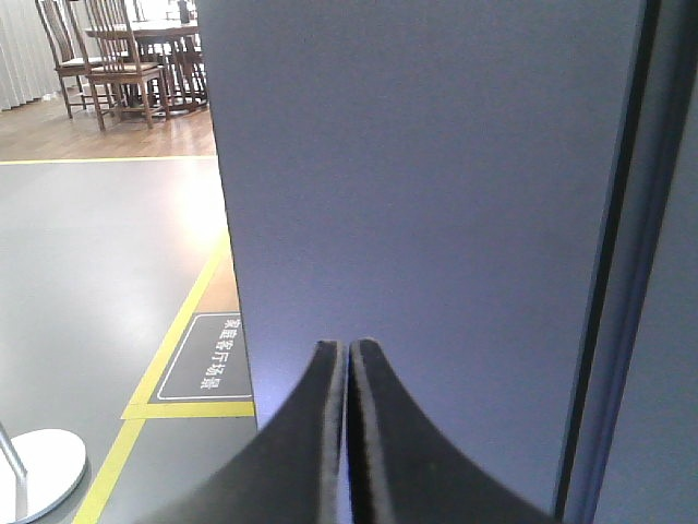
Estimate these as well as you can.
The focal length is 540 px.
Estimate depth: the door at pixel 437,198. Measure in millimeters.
Somewhere near 518 mm.
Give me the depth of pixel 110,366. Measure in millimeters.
The camera is 1729 mm from pixel 110,366.
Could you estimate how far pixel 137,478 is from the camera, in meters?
About 1.324 m from the camera.
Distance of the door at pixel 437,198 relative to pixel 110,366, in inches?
60.4 in
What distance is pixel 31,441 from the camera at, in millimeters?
Close to 1392 mm.
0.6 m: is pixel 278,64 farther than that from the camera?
nope
